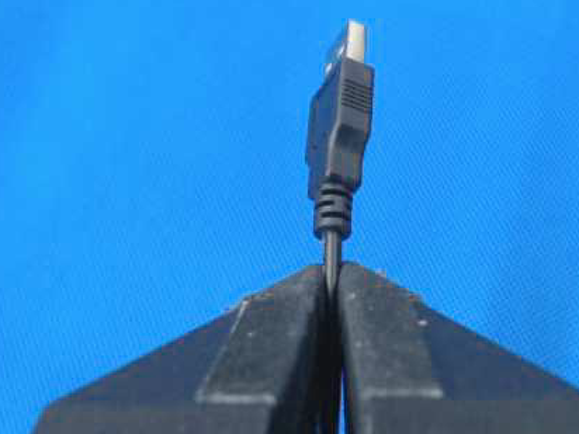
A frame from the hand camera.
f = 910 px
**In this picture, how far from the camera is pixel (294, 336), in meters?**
approximately 0.113 m

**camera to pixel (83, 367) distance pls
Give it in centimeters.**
approximately 23.4 cm

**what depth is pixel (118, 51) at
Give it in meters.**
approximately 0.282 m

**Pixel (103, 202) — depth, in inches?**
approximately 10.1 in

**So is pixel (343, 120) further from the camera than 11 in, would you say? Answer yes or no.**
no

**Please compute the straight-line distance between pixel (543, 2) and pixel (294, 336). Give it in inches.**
approximately 8.0 in

